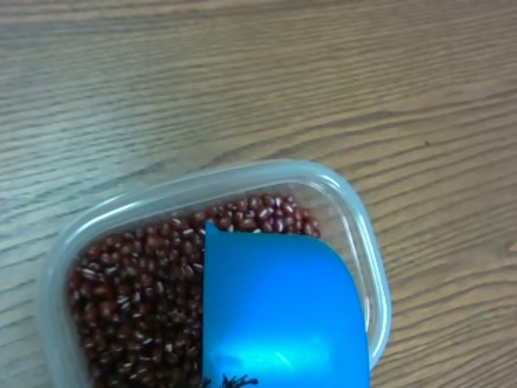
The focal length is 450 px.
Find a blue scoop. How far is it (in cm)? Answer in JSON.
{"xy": [284, 321], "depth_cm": 11.4}
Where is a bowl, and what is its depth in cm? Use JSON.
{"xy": [302, 178], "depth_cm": 21.8}
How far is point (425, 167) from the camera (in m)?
0.32
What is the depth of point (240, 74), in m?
0.28
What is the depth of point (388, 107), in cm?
31.3
